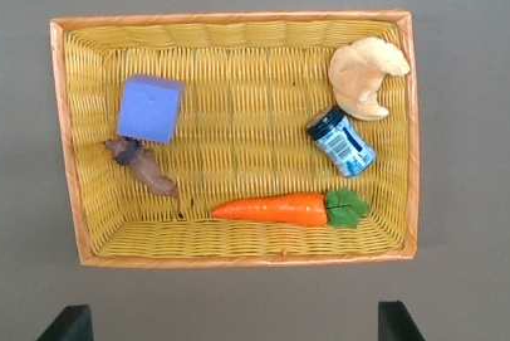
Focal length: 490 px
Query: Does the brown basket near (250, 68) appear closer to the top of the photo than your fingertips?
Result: Yes.
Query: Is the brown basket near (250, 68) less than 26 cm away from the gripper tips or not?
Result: No.
